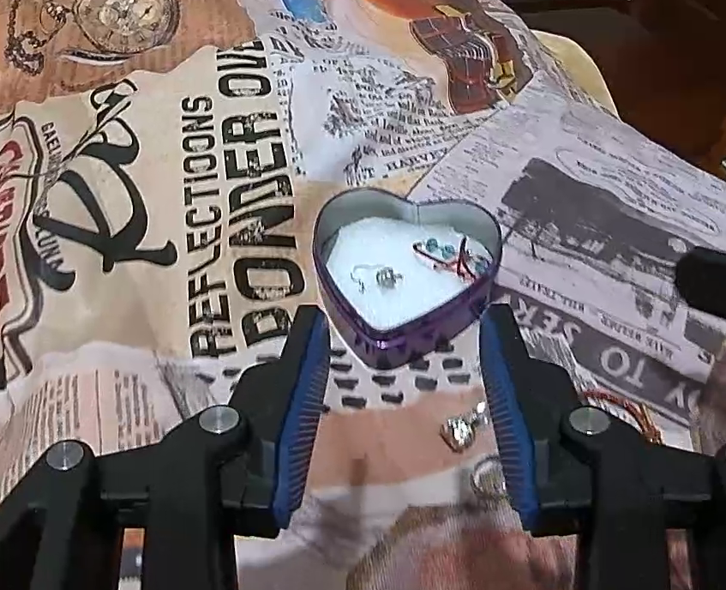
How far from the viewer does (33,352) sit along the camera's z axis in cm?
23.3

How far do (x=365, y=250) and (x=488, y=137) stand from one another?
0.16m

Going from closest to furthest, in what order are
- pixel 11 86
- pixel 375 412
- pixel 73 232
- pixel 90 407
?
1. pixel 90 407
2. pixel 375 412
3. pixel 73 232
4. pixel 11 86

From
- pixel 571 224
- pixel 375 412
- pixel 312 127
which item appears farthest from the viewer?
pixel 312 127

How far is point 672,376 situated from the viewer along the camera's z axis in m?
0.24

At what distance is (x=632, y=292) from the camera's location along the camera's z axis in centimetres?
27.5

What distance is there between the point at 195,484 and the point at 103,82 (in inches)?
19.05

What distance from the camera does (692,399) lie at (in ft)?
0.76

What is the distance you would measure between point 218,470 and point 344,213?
0.771ft

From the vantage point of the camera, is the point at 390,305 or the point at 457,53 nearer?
the point at 390,305

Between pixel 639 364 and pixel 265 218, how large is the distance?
0.735 ft

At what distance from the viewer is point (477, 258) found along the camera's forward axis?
0.27 metres

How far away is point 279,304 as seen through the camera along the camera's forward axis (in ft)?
0.93

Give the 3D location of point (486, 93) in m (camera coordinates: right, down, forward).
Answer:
(0.111, -0.178, 0.439)

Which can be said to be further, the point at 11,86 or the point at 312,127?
the point at 11,86

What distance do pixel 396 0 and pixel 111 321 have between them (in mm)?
551

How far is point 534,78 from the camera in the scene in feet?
1.48

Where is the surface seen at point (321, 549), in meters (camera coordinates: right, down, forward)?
(-0.017, 0.096, 0.181)

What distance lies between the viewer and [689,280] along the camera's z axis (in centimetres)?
12.2

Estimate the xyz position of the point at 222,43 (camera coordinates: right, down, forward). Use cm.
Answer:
(-15.9, -26.6, 51.3)

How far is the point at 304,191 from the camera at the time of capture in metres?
0.32

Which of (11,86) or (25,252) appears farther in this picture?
(11,86)

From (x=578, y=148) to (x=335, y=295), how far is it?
8.91 inches
